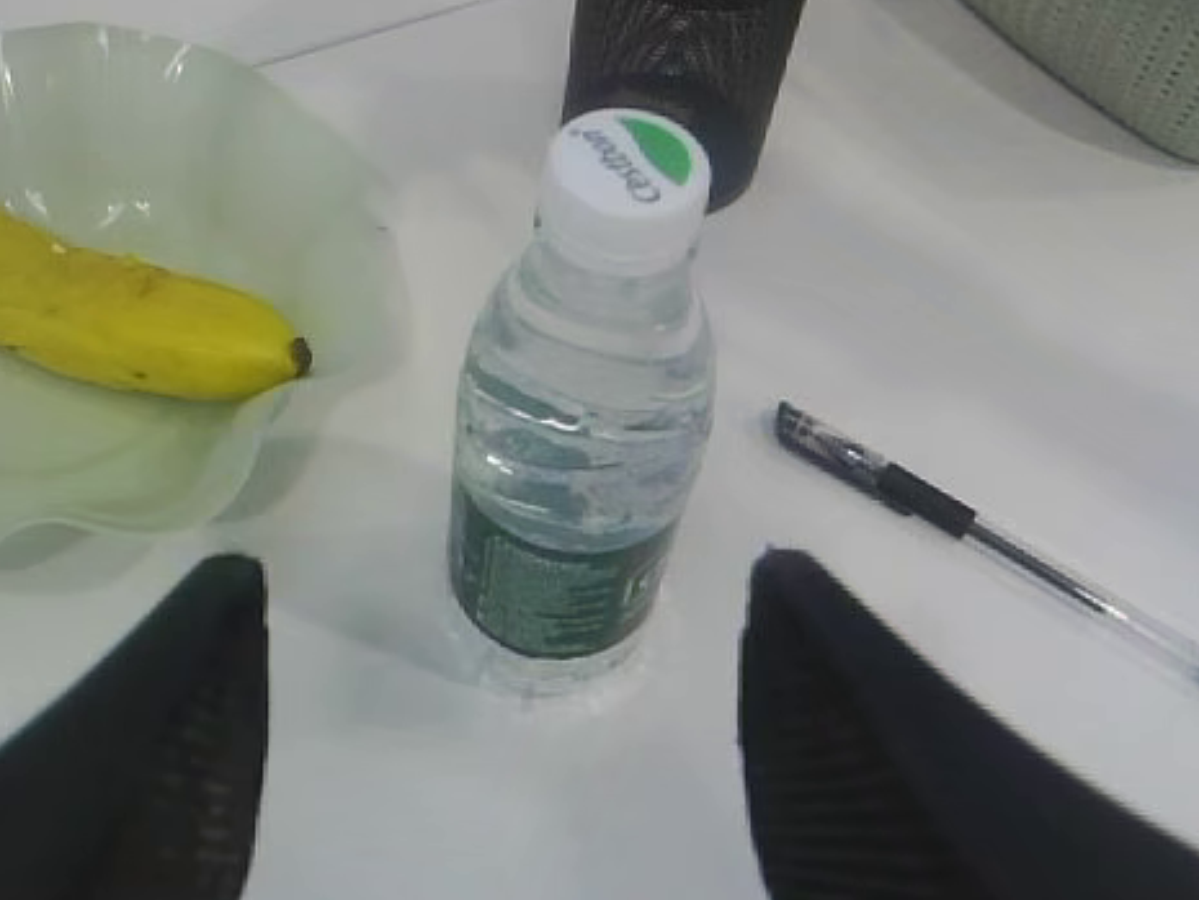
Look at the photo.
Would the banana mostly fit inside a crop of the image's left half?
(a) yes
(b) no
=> a
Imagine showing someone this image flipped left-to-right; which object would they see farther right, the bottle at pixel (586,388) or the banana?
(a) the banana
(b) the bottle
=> a
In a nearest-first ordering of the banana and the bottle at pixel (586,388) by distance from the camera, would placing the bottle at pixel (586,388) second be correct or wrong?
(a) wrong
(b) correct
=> a
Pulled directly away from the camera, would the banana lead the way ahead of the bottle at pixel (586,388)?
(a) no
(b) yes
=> b
